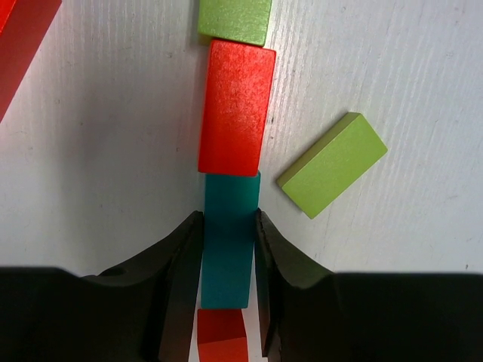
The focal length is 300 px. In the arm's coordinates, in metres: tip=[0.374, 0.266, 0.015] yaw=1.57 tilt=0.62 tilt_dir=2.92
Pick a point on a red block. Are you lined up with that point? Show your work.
Red block: at (235, 105)
Going straight down, the gripper lands at: (229, 218)
Error right in the picture ≈ 0.000 m
Error up in the picture ≈ 0.055 m
Picture right, in the arm's axes = (cos(yaw), sin(yaw)) = (cos(1.57), sin(1.57)) = (0.001, 1.000)
Picture up, in the arm's axes = (-sin(yaw), cos(yaw)) = (-1.000, 0.001)
Move = error right × picture right + error up × picture up = 0.000 × (0.001, 1.000) + 0.055 × (-1.000, 0.001) = (-0.055, 0.000) m
New position = tip + move = (0.374, 0.266) + (-0.055, 0.000) = (0.319, 0.266) m
Length of the move = √((-0.055)² + 0.000²) = 0.055 m
Lined up (within 0.02 m)? 0.055 ≥ 0.02, so no
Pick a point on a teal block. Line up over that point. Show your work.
Teal block: at (228, 250)
Going straight down, the gripper lands at: (229, 218)
Error right in the picture ≈ -0.001 m
Error up in the picture ≈ -0.014 m
Picture right, in the arm's axes = (cos(yaw), sin(yaw)) = (cos(1.57), sin(1.57)) = (0.001, 1.000)
Picture up, in the arm's axes = (-sin(yaw), cos(yaw)) = (-1.000, 0.001)
Move = error right × picture right + error up × picture up = -0.001 × (0.001, 1.000) + (-0.014) × (-1.000, 0.001) = (0.014, -0.001) m
New position = tip + move = (0.374, 0.266) + (0.014, -0.001) = (0.388, 0.265) m
Length of the move = √(0.014² + (-0.001)²) = 0.014 m
Lined up to begin with (within 0.02 m)? 0.014 < 0.02, so yes
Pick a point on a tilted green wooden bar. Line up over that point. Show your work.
Tilted green wooden bar: at (332, 165)
Going straight down, the gripper lands at: (229, 218)
Error right in the picture ≈ 0.048 m
Error up in the picture ≈ 0.028 m
Picture right, in the arm's axes = (cos(yaw), sin(yaw)) = (cos(1.57), sin(1.57)) = (0.001, 1.000)
Picture up, in the arm's axes = (-sin(yaw), cos(yaw)) = (-1.000, 0.001)
Move = error right × picture right + error up × picture up = 0.048 × (0.001, 1.000) + 0.028 × (-1.000, 0.001) = (-0.028, 0.048) m
New position = tip + move = (0.374, 0.266) + (-0.028, 0.048) = (0.346, 0.314) m
Length of the move = √((-0.028)² + 0.048²) = 0.056 m
Lined up to begin with (within 0.02 m)? 0.056 ≥ 0.02, so no
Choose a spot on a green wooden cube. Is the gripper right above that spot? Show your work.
Green wooden cube: at (235, 18)
Going straight down, the gripper lands at: (229, 218)
Error right in the picture ≈ 0.000 m
Error up in the picture ≈ 0.085 m
Picture right, in the arm's axes = (cos(yaw), sin(yaw)) = (cos(1.57), sin(1.57)) = (0.001, 1.000)
Picture up, in the arm's axes = (-sin(yaw), cos(yaw)) = (-1.000, 0.001)
Move = error right × picture right + error up × picture up = 0.000 × (0.001, 1.000) + 0.085 × (-1.000, 0.001) = (-0.085, 0.000) m
New position = tip + move = (0.374, 0.266) + (-0.085, 0.000) = (0.289, 0.266) m
Length of the move = √((-0.085)² + 0.000²) = 0.085 m
Lined up (within 0.02 m)? 0.085 ≥ 0.02, so no
